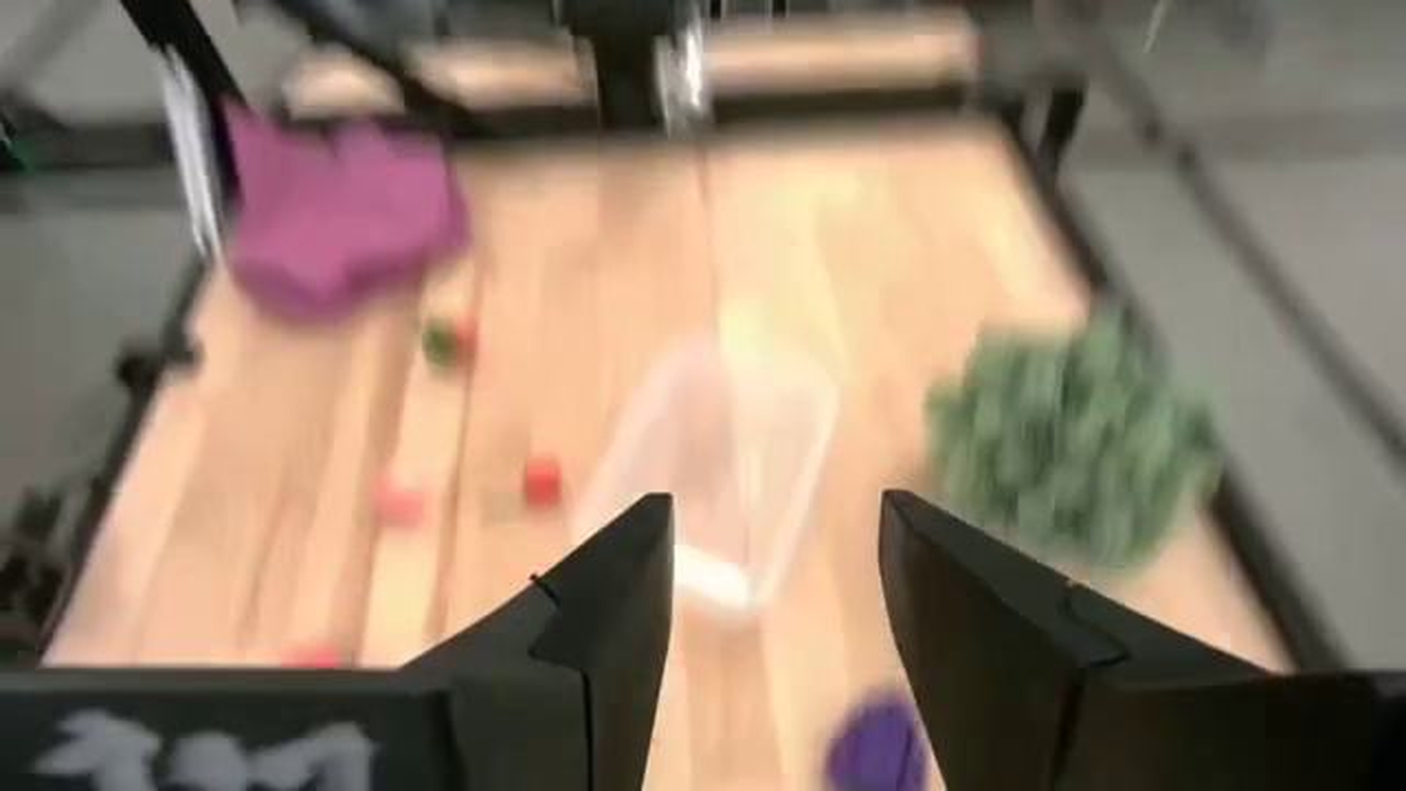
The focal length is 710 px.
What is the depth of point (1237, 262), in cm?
178.9
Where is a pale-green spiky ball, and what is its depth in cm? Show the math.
Position in the image: (1070, 440)
Edge pixels: (973, 354), (1167, 532)
Size in pixels = √((1167 - 973)² + (532 - 354)²) = 263 px
True size ≈ 13.0 cm
Depth = focal length · true size / size in pixels = 710 · 13.0 / 263 = 35.1 cm
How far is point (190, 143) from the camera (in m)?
0.596
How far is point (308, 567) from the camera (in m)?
0.444
